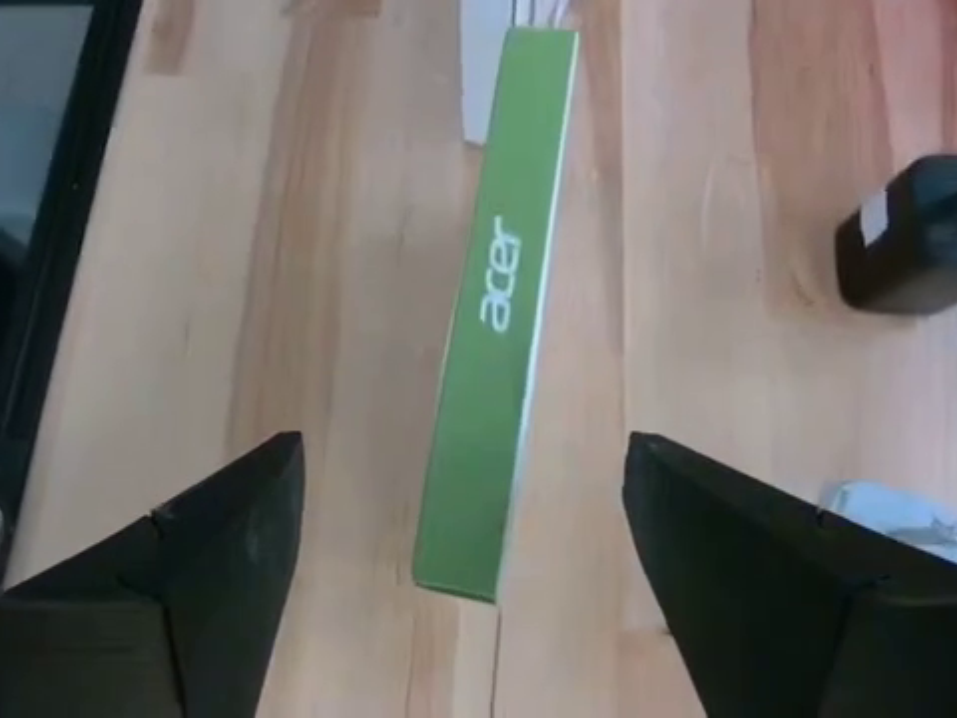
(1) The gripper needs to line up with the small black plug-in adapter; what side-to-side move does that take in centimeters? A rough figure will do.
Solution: Estimate: 12 centimeters right.
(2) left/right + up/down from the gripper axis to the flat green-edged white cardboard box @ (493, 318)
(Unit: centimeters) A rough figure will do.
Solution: It needs 0 centimeters right and 2 centimeters up.
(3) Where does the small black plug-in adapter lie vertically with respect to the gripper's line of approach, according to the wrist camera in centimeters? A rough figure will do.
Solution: It's 3 centimeters up.
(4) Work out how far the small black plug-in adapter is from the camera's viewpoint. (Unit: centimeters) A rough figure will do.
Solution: 17 centimeters, roughly.
